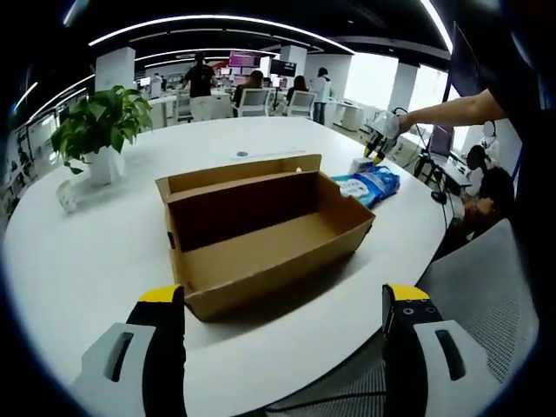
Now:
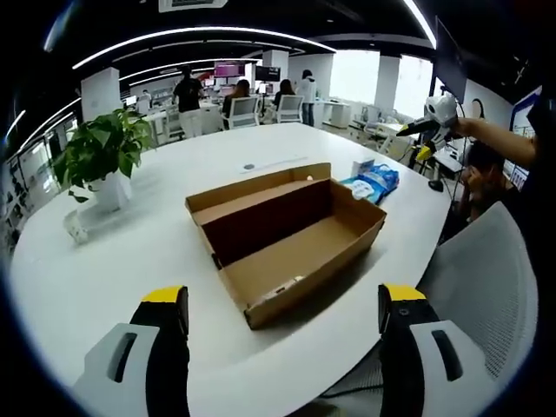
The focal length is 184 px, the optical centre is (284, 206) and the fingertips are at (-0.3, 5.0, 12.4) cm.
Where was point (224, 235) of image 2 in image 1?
[192, 216]
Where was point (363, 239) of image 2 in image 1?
[344, 240]
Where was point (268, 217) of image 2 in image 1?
[241, 203]
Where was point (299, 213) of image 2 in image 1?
[278, 204]
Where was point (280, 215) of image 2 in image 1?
[256, 203]
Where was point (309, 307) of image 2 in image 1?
[276, 305]
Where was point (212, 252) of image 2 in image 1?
[169, 230]
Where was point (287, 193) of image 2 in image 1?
[266, 180]
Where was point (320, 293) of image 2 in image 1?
[288, 292]
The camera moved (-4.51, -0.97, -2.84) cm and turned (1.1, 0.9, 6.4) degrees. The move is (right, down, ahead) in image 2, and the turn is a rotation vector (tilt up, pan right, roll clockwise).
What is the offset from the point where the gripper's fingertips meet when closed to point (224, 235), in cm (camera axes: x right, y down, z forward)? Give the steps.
In image 1: (192, 216)
Lens distortion: too large to triangulate
Estimated depth ≈ 29.0 cm
Right of the camera ≈ -9.9 cm
Down from the camera ≈ 4.9 cm
Offset = (right, down, depth) − fingertips = (-9.9, 4.9, 29.0) − (-0.3, 5.0, 12.4) = (-9.6, -0.1, 16.6) cm
Would closing now pinch that exact spot? no
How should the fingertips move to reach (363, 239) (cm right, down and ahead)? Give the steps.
In image 1: (344, 240)
Lens distortion: too large to triangulate
Estimated depth ≈ 27.5 cm
Right of the camera ≈ 12.8 cm
Down from the camera ≈ 5.3 cm
Offset = (right, down, depth) − fingertips = (12.8, 5.3, 27.5) − (-0.3, 5.0, 12.4) = (13.1, 0.3, 15.1) cm
Would closing now pinch that exact spot? no
